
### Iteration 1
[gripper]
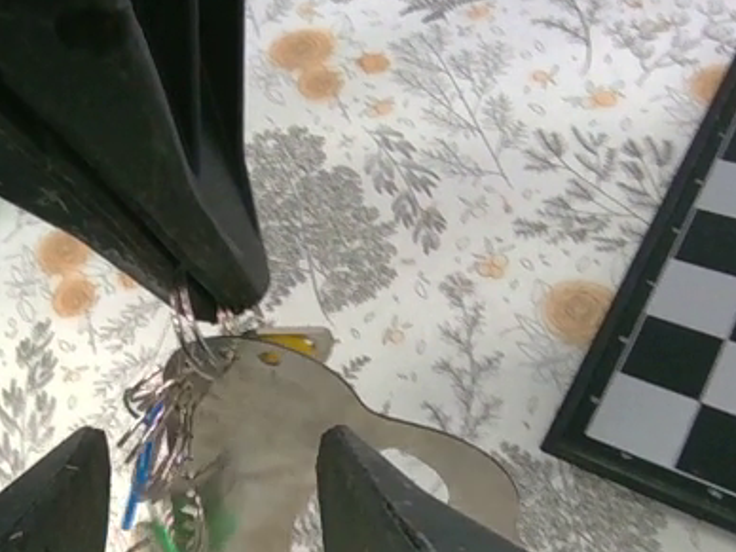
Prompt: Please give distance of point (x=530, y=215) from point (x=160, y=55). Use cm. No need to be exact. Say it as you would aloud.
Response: thirty-seven centimetres

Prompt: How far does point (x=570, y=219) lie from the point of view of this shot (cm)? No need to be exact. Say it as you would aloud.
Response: forty-eight centimetres

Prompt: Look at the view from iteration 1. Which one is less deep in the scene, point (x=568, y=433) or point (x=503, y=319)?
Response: point (x=568, y=433)


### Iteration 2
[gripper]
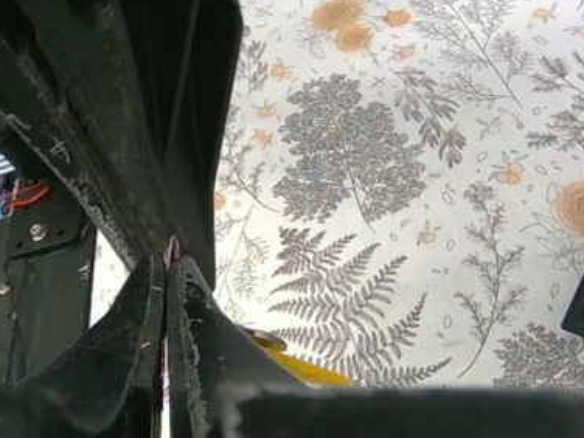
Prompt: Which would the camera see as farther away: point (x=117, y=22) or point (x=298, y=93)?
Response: point (x=298, y=93)

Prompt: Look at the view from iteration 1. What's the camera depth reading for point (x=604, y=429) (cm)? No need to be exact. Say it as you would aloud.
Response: thirty-eight centimetres

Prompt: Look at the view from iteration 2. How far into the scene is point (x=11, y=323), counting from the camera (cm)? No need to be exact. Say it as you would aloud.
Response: forty-nine centimetres

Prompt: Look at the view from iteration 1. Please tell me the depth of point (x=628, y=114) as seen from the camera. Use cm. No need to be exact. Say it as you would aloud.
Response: fifty-two centimetres

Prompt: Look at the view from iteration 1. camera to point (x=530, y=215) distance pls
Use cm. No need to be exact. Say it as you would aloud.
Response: forty-eight centimetres

